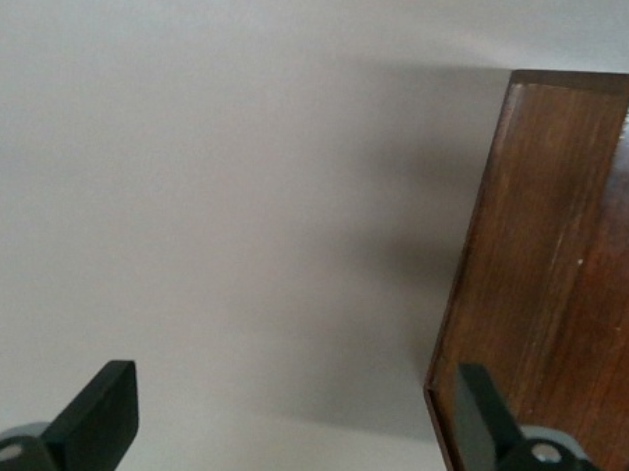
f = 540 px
How far is the box at x=604, y=293 in front of your fingers, counting only the direction they point? Answer: 16.6 centimeters
Is the box at x=604, y=293 on the left or right of the gripper as seen in the photo? Answer: right
